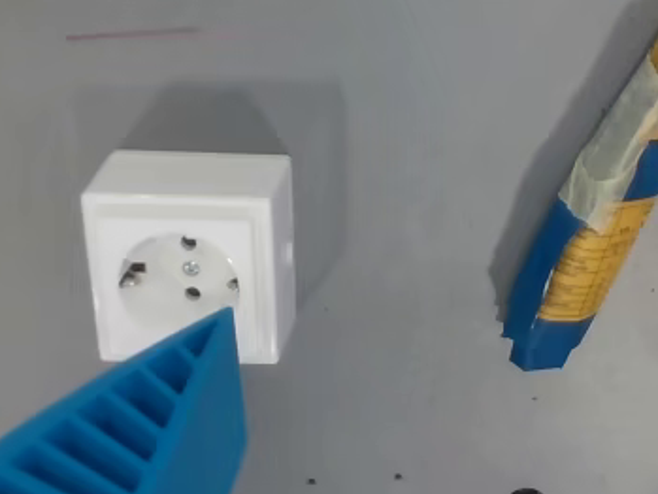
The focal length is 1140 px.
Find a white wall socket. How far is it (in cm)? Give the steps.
Position in the image: (187, 229)
Endpoints: (86, 255), (292, 257)
Span in pixels = sqrt((292 - 86)^2 + (257 - 255)^2) = 206 px
Real span ≈ 6.9 cm
Distance from the camera = focal length * real span / span in pixels = 1140 * 6.9 / 206 = 38.2 cm
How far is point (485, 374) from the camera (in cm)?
45.5
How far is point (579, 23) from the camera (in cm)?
39.5
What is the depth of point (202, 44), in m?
0.396
